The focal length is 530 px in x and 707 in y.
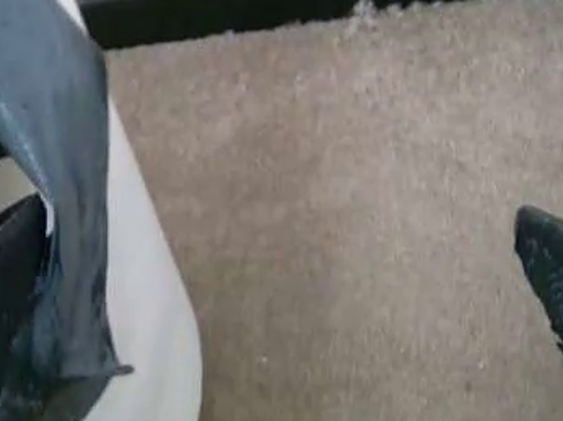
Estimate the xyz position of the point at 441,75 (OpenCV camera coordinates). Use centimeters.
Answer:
(12.9, -8.3, 44.9)

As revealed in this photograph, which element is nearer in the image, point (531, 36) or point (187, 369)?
point (187, 369)

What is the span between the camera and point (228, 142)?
1.534 feet

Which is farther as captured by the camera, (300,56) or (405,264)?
(300,56)

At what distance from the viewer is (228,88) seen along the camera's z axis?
0.497 metres

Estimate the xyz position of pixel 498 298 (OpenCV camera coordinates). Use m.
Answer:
(0.138, 0.042, 0.357)

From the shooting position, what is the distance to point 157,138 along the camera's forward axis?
0.489m

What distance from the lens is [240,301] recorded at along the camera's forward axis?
0.393m

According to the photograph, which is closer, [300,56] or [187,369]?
[187,369]

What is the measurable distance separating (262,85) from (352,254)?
16.3 centimetres

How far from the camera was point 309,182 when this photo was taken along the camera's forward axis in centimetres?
42.9

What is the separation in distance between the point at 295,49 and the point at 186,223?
166 mm

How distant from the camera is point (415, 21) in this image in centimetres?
48.1

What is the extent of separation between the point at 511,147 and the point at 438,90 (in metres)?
0.068

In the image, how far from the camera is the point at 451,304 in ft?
1.187

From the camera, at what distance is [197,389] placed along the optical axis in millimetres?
357

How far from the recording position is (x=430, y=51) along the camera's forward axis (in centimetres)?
46.3

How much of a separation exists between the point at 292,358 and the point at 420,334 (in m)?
0.085

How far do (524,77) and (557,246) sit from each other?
0.355 m

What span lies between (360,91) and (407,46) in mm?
53

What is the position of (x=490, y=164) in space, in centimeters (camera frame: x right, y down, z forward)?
(15.0, -2.5, 40.2)
